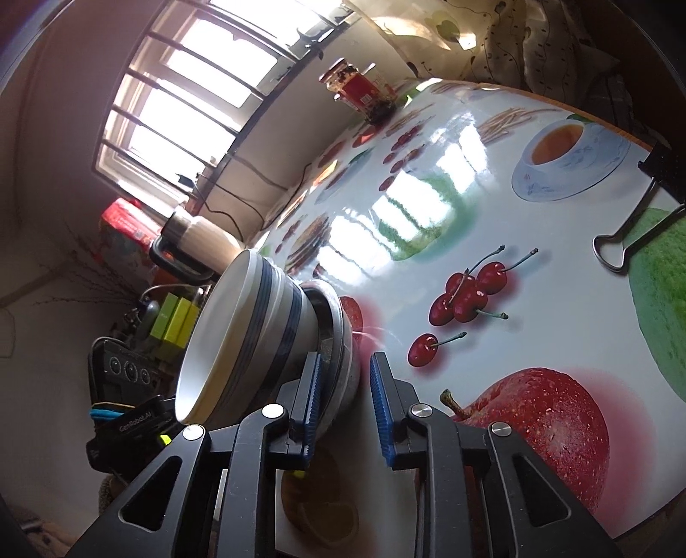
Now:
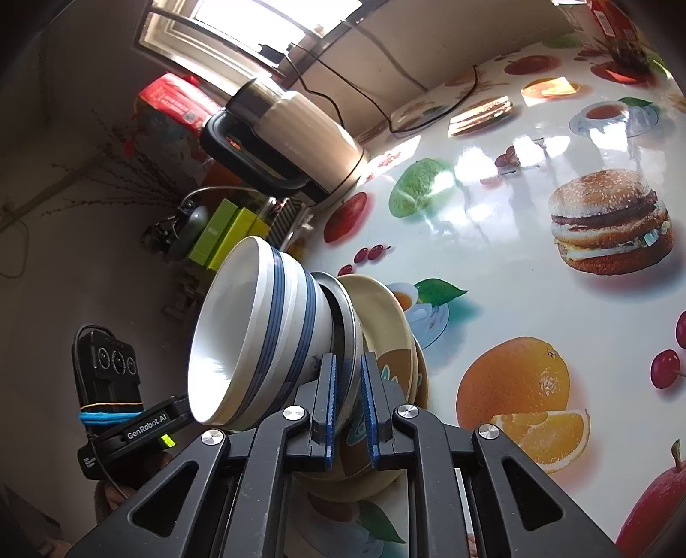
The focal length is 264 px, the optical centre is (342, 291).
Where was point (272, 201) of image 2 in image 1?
[200, 291]
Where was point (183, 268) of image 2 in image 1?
[146, 354]
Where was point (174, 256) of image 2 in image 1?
[139, 336]
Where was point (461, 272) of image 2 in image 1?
hidden
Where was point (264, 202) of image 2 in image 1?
[195, 293]
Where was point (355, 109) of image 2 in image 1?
[245, 216]
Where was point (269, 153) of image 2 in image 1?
[189, 260]
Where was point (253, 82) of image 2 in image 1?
[174, 214]
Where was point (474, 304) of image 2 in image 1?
hidden
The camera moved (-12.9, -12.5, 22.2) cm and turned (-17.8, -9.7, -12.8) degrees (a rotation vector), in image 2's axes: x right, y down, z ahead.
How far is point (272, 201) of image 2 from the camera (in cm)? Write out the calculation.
In image 1: (200, 291)
Lens distortion: too large to triangulate
Depth ≈ 54.4 cm
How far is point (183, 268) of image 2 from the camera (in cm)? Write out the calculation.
In image 1: (146, 354)
Lens distortion: too large to triangulate
Depth ≈ 82.1 cm
